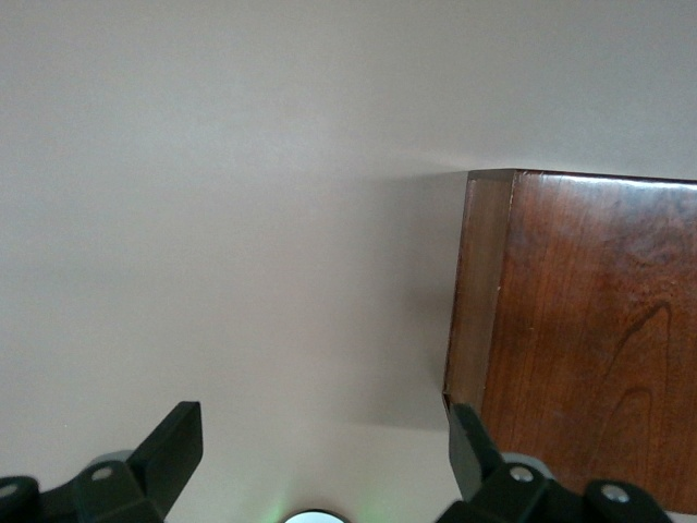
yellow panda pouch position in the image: no yellow panda pouch in this image
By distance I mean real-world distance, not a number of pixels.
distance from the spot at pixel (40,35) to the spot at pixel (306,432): 0.709 m
